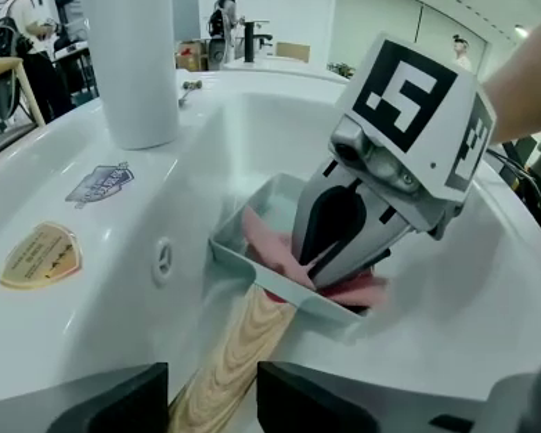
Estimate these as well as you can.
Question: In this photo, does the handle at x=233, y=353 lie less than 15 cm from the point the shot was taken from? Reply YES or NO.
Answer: YES.

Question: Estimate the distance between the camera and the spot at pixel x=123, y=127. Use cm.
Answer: 11.3 cm.

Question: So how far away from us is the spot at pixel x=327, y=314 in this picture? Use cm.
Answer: 16.8 cm.

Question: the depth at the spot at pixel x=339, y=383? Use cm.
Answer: 5.9 cm.

